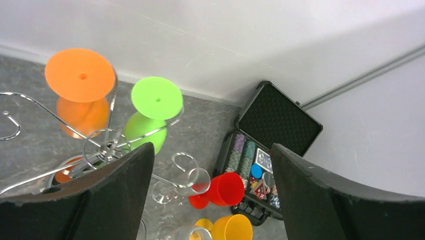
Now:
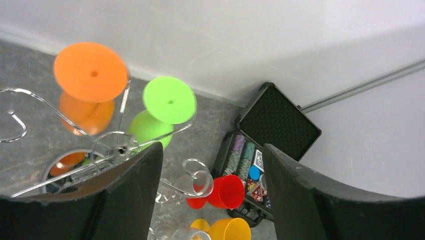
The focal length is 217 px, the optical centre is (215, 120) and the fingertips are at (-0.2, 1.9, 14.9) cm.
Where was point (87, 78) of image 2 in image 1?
[77, 80]
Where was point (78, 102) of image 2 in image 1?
[74, 106]
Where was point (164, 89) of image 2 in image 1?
[152, 88]
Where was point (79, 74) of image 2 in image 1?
[69, 77]
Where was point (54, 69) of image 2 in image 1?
[45, 74]
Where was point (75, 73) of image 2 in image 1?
[65, 77]
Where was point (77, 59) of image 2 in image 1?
[67, 63]
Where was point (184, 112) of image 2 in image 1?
[171, 109]
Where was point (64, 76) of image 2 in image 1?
[54, 80]
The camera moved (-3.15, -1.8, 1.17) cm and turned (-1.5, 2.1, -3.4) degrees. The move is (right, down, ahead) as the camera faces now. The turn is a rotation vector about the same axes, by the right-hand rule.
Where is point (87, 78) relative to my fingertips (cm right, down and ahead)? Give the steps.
Match in image 1: (77, 80)
Lens distortion: small, but the shift is too small to rely on once the turn is undone
Depth by eye ≈ 24.8 cm
Right of the camera ≈ -14.8 cm
Down from the camera ≈ -4.9 cm
From the fingertips = (right, down, depth) − fingertips = (-14.8, -4.9, 24.8) − (-0.2, 1.9, 14.9) = (-14.6, -6.8, 9.9) cm
Between the fingers? no
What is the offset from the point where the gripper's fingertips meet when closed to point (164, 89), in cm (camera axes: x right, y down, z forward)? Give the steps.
Match in image 1: (152, 88)
Lens distortion: small
Without the rotation = (152, 88) rotated by (1.5, -2.1, 3.4) degrees = (145, 78)
Disparity in x = 145 − 164 = -19 px
Pixels from centre = 145 − 215 = -70 px
Depth = (focal length × move right − pixels from centre × move ahead) / disparity = (217 × (-3.15) − (-70) × 1.17) / (-19) = (-683.55 − (-81.9)) / (-19) = -601.65 / (-19) = 31.7 cm
Right of the camera = (x − centre x) × depth / focal length = (164 − 215) × 31.7 / 217 = -7.5 cm
Down from the camera = (y − centre y) × depth / focal length = (89 − 120) × 31.7 / 217 = -4.5 cm
From the fingertips = (right, down, depth) − fingertips = (-7.5, -4.5, 31.7) − (-0.2, 1.9, 14.9) = (-7.3, -6.4, 16.8) cm
Between the fingers? no
